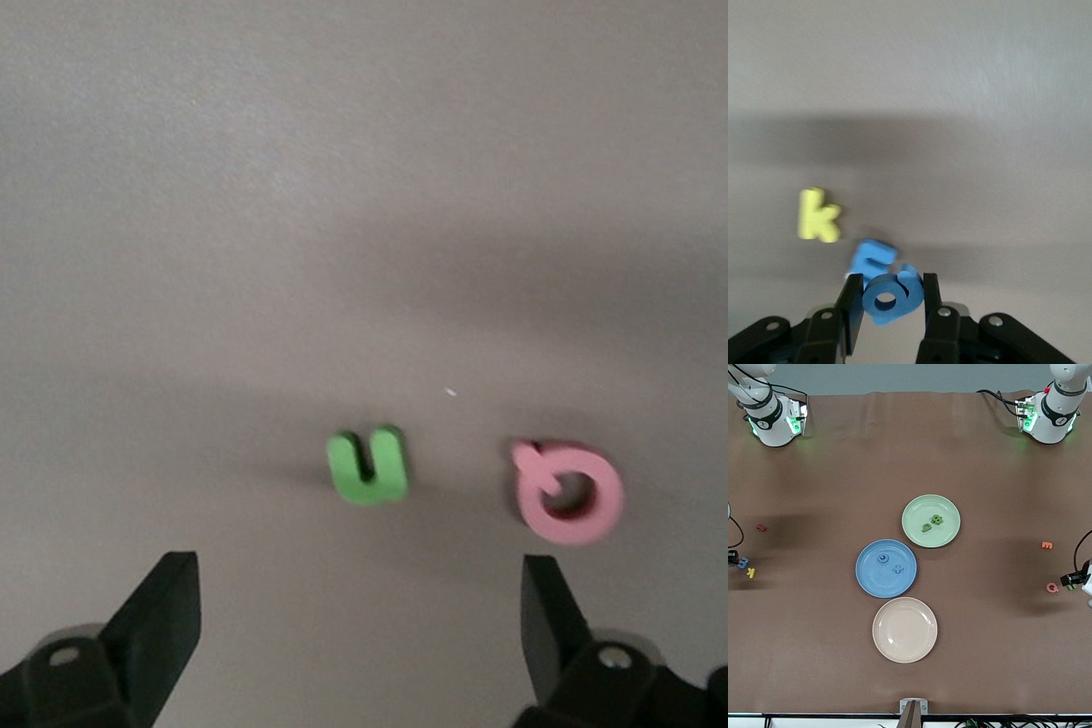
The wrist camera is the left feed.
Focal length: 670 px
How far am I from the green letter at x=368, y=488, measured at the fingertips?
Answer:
Something like 6 cm.
